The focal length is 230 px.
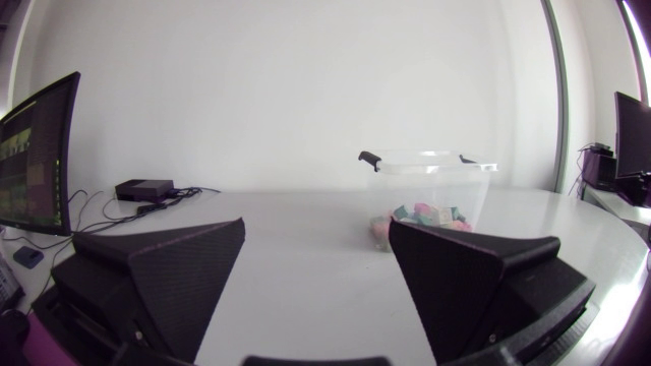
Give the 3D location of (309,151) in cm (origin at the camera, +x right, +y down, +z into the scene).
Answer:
(-2.1, -4.8, 79.1)

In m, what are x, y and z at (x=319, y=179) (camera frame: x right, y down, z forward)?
(0.014, 0.048, 0.812)

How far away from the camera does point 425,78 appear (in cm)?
74.6

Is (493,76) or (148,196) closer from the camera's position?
(148,196)

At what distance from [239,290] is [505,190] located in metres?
0.990

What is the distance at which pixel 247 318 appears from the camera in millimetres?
252

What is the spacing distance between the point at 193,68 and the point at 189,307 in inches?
34.52

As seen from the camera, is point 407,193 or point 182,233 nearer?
point 182,233

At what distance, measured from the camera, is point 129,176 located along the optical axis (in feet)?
2.591

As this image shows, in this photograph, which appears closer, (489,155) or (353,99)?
(353,99)

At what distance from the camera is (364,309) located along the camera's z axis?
0.892 feet

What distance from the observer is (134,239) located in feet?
0.168

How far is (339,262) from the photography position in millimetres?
393

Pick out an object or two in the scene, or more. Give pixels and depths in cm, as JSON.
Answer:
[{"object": "container", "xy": [427, 178], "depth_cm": 36.8}, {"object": "bricks", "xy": [427, 216], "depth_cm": 39.5}]

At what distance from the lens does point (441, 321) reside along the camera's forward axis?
60 millimetres

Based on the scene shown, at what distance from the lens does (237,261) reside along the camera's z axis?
38.9cm

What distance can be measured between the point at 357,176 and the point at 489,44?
87.1 centimetres

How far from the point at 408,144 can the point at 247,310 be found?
0.738 m
